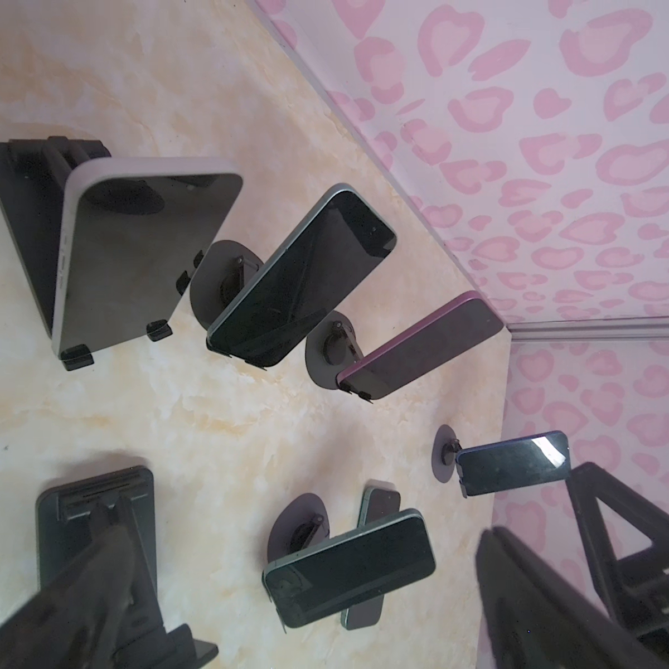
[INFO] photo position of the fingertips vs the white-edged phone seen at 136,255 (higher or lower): lower
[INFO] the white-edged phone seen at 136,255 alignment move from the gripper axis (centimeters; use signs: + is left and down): (+7.4, -4.1)
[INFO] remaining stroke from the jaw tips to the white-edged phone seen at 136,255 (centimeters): 10.7
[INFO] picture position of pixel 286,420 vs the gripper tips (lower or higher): higher
